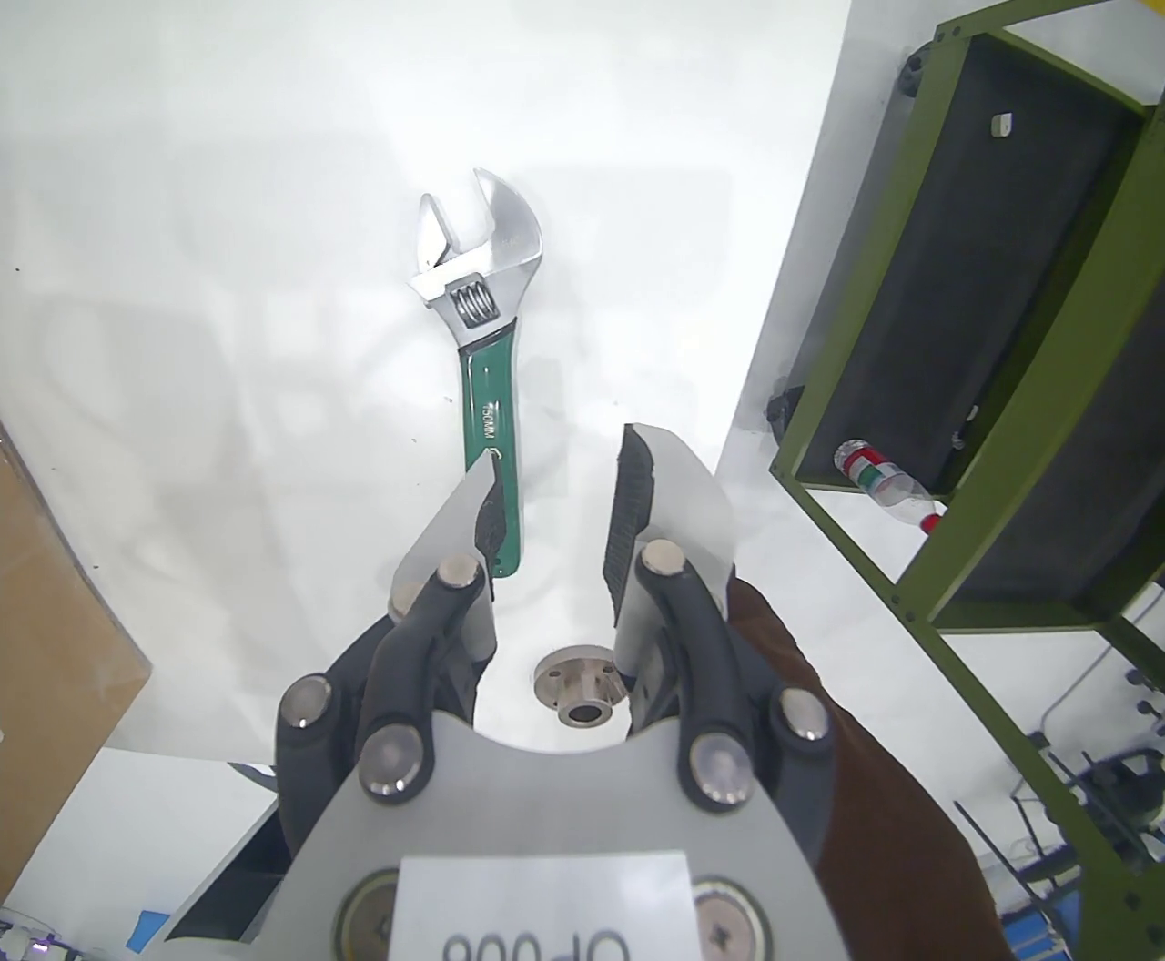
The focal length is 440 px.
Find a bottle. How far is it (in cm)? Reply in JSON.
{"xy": [886, 477], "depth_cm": 66.3}
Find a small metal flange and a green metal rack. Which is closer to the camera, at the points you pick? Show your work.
Small metal flange: pixel (584, 686), depth ≈ 23.1 cm
Green metal rack: pixel (908, 301), depth ≈ 62.6 cm
Compare the depths: 23.1 < 62.6
Answer: small metal flange
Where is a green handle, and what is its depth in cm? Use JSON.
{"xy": [491, 365], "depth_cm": 14.6}
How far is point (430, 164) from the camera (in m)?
0.121
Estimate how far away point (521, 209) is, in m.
0.125
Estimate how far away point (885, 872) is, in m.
0.374
